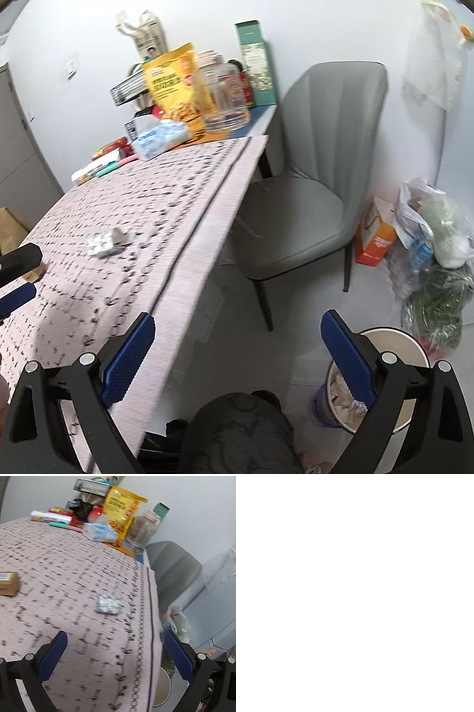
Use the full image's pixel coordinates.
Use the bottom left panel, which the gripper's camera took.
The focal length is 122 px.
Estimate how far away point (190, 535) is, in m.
0.75
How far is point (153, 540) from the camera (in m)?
0.86
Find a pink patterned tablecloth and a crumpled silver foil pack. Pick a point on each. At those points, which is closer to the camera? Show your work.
Pink patterned tablecloth: at (56, 559), depth ≈ 26.6 cm
Crumpled silver foil pack: at (108, 604), depth ≈ 21.0 cm
Comparison: 21.0 < 26.6
Answer: crumpled silver foil pack
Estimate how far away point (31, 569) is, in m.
0.21
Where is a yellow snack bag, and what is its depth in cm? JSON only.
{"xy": [121, 508], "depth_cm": 51.9}
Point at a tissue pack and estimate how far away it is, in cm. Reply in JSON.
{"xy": [99, 532], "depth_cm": 42.3}
